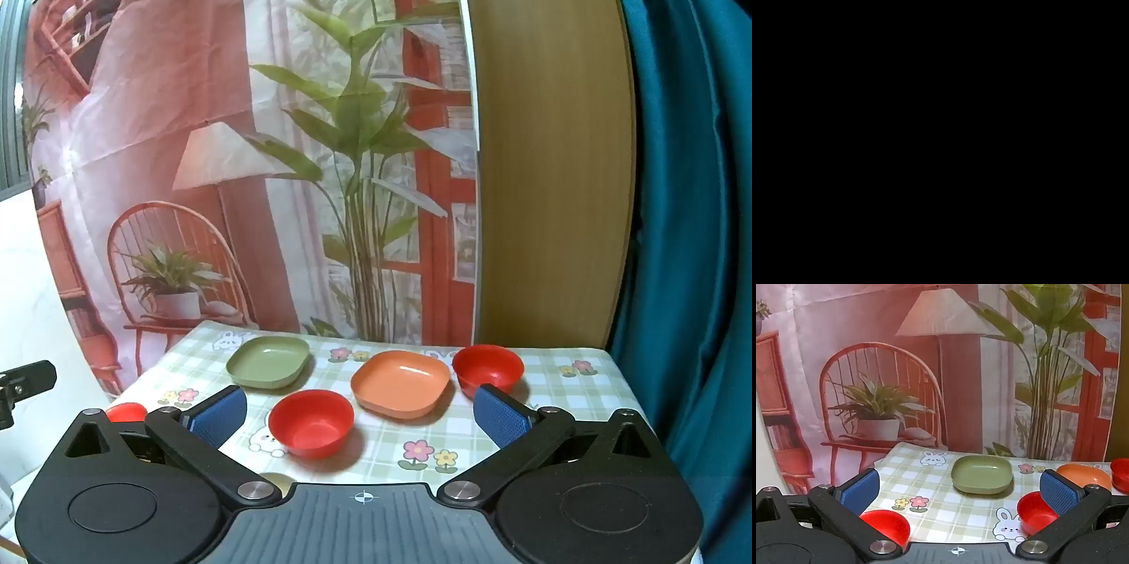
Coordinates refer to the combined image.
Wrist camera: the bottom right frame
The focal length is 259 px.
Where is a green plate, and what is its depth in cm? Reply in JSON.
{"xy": [981, 474], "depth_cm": 63.9}
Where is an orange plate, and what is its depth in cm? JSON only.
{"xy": [1083, 475], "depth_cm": 59.2}
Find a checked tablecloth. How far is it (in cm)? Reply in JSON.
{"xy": [970, 518], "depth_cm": 49.7}
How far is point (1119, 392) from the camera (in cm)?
65.2
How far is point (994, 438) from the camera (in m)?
0.78
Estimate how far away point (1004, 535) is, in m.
0.45
